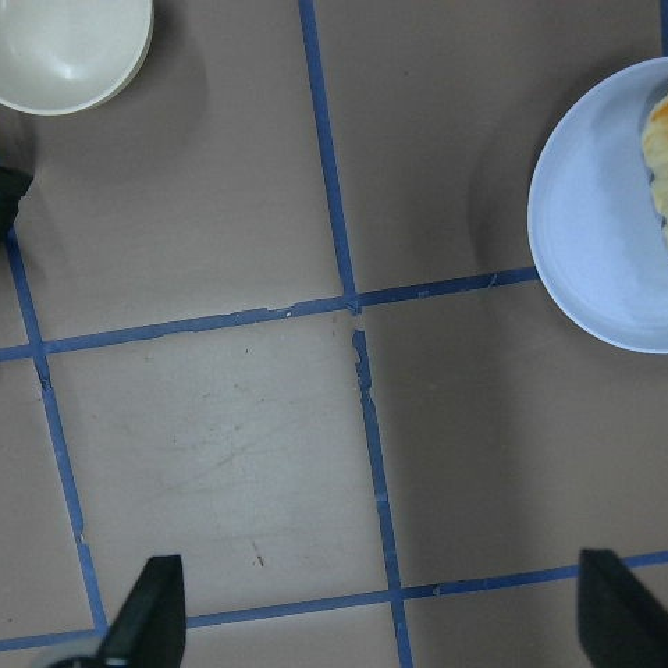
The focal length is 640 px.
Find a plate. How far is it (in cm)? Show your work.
Location: (604, 263)
Edges: (647, 61), (647, 351)
Size in the image = 351 - 61 = 290 px
Actual size ≈ 19.6 cm
Depth = focal length × actual size / size in the image = 640 × 19.6 / 290 = 43.3 cm
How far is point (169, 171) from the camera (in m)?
0.465
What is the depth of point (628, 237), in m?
0.465
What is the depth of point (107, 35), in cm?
44.4
